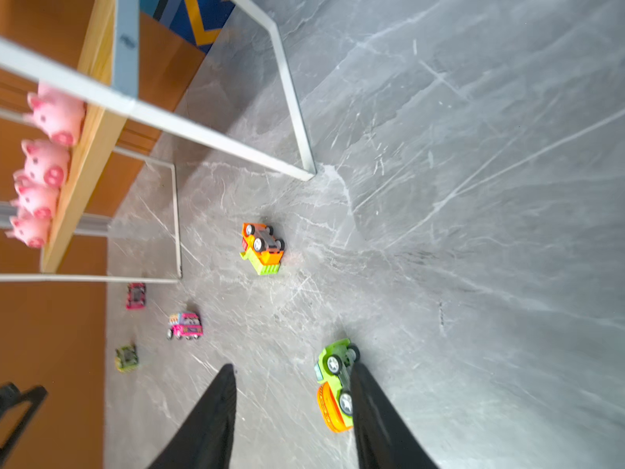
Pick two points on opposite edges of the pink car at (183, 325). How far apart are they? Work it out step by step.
Actual size ≈ 4.5 cm
Endpoints: (169, 325), (201, 325)
Size in the image = 201 − 169 = 32 px
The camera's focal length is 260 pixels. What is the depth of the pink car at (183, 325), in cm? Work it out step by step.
Depth = focal length × actual size / size in the image = 260 × 4.5 / 32 = 36.6 cm
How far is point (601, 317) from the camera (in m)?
0.12
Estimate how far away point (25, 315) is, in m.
0.61
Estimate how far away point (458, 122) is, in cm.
17.0
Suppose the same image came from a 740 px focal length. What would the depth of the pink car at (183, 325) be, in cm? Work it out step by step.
Depth = focal length × actual size / size in the image = 740 × 4.5 / 32 = 104.1 cm
